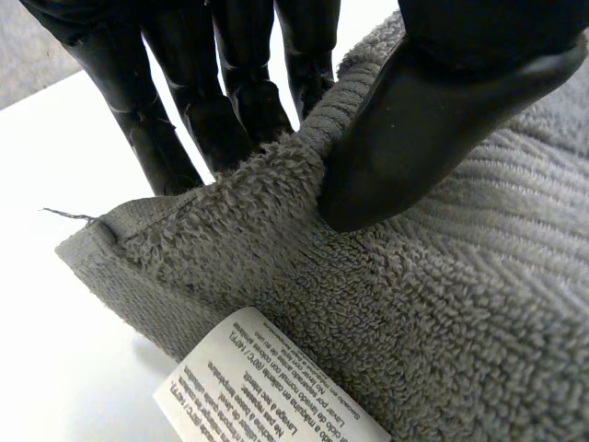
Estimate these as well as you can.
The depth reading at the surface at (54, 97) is 42.0 centimeters.
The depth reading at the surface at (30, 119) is 38.1 centimeters.
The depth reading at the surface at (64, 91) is 42.4 centimeters.
